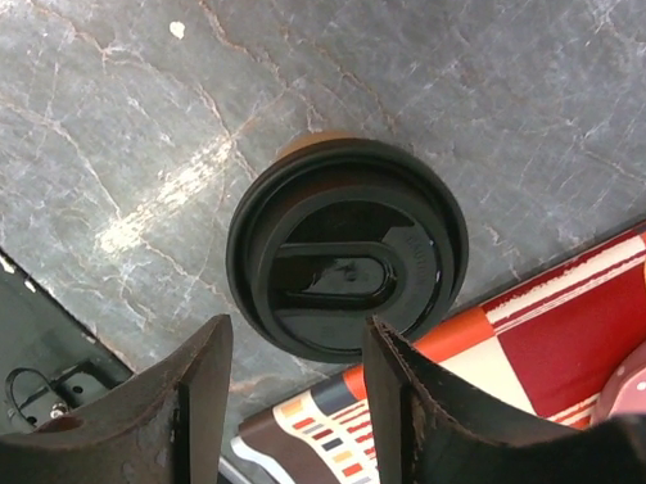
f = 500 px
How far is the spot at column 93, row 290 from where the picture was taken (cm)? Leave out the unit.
28.1
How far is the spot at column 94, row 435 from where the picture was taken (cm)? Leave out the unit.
6.6
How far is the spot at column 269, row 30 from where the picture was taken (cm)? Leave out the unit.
23.4
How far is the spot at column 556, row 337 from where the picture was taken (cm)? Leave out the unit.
31.4
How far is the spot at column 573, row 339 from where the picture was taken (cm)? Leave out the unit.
31.7
